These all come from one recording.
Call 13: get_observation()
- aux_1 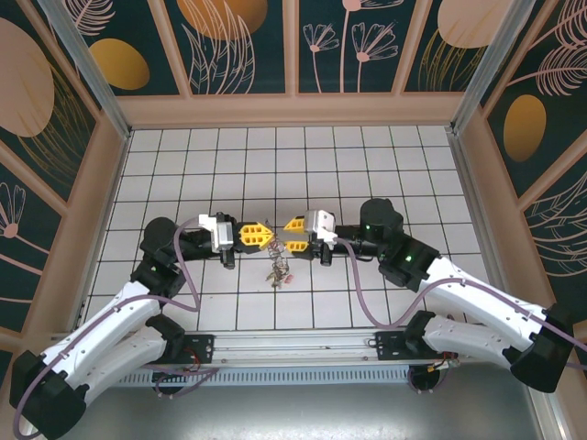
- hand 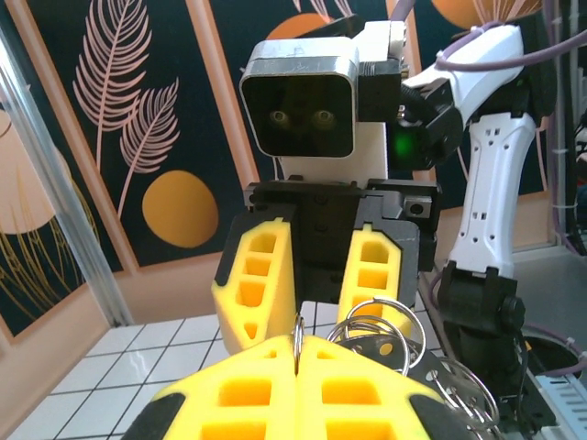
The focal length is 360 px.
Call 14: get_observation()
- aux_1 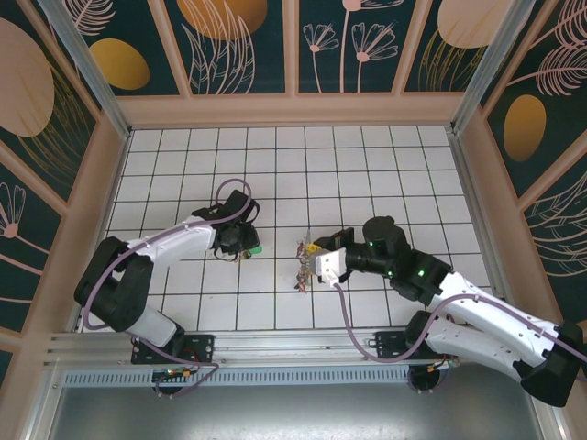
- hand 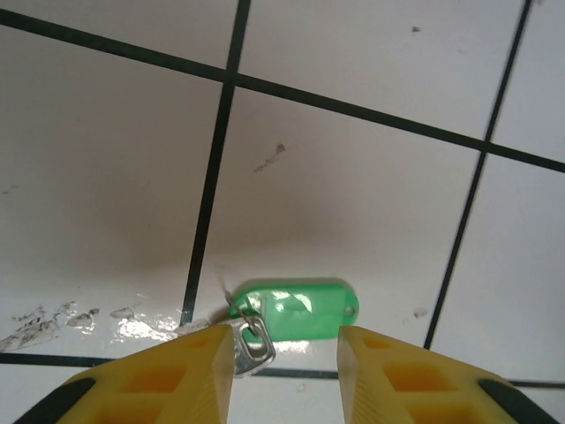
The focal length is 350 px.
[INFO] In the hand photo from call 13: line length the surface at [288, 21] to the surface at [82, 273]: 718 mm
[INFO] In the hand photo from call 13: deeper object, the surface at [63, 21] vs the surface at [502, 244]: the surface at [63, 21]
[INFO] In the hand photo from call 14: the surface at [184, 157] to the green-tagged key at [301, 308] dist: 67 mm
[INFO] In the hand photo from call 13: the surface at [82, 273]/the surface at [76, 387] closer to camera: the surface at [76, 387]
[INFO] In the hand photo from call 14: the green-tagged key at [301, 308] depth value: 127 mm
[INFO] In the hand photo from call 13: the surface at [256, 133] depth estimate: 155 mm
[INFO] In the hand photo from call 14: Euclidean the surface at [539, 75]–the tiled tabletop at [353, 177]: 84 mm
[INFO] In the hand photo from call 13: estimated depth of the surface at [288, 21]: 656 mm
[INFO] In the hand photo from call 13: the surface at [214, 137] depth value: 747 mm
